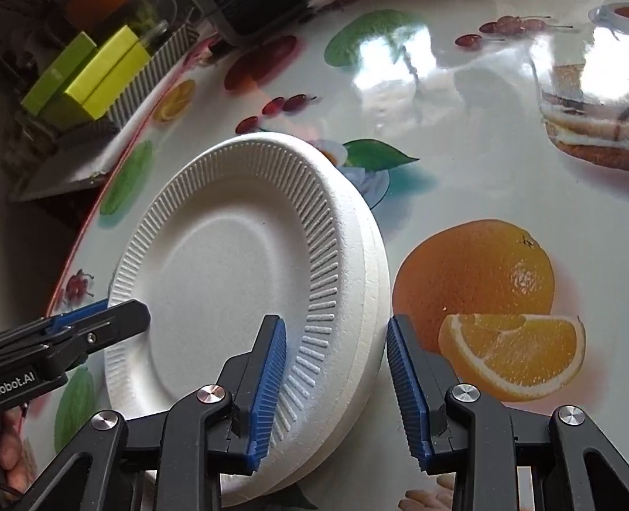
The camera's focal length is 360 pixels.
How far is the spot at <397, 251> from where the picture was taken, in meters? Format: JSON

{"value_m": 0.152}

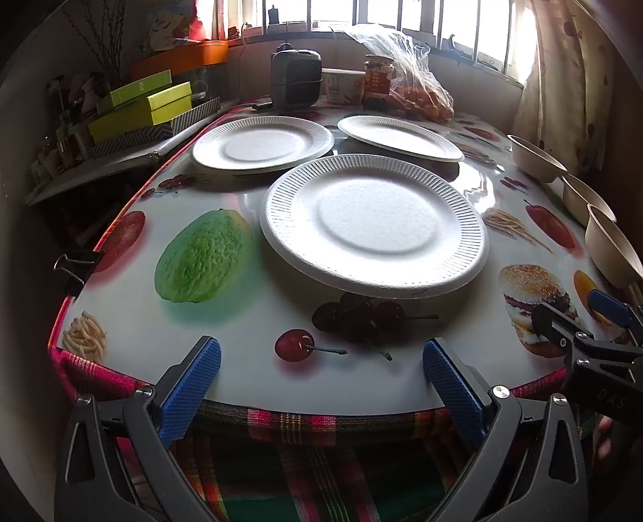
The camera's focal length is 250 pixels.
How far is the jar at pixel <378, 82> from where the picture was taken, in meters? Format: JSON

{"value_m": 0.411}

